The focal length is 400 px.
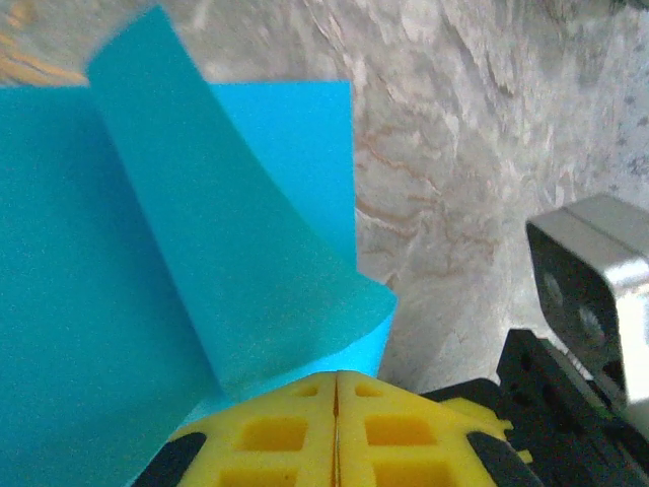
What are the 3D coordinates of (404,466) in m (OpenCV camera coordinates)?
(0.011, 0.032, 0.057)

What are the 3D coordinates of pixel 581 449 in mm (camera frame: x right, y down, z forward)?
(70, 57, 109)

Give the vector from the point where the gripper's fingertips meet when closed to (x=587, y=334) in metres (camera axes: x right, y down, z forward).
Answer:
(0.067, -0.011, 0.012)

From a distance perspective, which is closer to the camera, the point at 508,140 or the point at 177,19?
the point at 177,19

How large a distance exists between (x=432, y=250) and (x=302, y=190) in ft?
0.278

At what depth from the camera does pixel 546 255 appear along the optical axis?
11.2 cm

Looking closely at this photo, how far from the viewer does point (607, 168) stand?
0.450 meters

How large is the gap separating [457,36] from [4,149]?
146 millimetres

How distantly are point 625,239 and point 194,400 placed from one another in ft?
0.325

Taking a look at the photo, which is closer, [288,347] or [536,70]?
[288,347]

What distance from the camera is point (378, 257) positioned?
0.134 meters

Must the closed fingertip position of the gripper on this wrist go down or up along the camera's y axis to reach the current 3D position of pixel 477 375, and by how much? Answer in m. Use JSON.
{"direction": "down", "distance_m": 0.043}

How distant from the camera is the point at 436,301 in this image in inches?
6.86

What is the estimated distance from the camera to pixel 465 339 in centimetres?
21.0

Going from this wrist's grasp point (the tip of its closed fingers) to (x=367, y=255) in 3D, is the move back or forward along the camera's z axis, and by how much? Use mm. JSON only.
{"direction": "forward", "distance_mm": 35}

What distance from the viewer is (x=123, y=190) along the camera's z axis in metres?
0.062

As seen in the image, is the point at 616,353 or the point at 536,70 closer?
the point at 616,353

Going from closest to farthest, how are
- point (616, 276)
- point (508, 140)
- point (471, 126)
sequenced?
point (616, 276), point (471, 126), point (508, 140)

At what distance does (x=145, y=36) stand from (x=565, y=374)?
0.497ft

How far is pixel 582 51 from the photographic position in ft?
0.917

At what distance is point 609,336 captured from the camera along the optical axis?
0.309 ft

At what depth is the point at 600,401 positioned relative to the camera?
12.6cm

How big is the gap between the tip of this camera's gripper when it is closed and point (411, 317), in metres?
0.073

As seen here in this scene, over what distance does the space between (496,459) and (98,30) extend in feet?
0.291

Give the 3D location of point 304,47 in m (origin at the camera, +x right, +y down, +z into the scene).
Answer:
(-0.006, -0.047, 0.094)

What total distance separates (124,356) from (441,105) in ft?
0.431

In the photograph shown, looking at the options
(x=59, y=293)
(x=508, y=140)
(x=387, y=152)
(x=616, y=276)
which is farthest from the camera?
(x=508, y=140)
